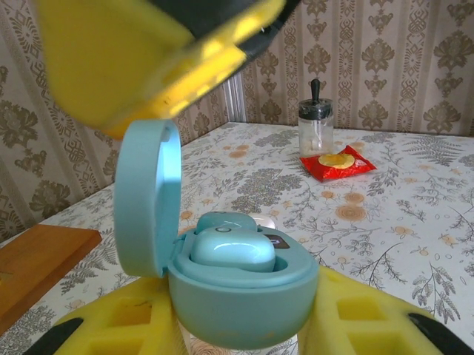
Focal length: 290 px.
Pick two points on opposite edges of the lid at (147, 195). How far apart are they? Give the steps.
Actual span ≈ 3.5 cm
Edge pixels: (147, 120), (147, 276)
Span in pixels = 276 − 120 = 156 px
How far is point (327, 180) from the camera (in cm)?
48.8
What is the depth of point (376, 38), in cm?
63.1
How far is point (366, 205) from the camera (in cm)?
41.0
